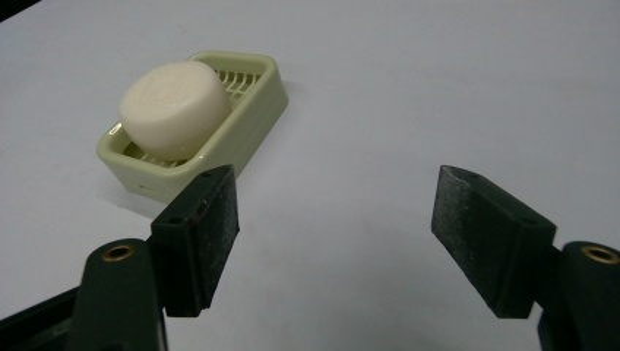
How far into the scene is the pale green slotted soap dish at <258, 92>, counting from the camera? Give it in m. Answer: It's about 0.209m away.
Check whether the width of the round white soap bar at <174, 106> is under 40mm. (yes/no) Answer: No
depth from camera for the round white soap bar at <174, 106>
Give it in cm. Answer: 17.9cm or so.
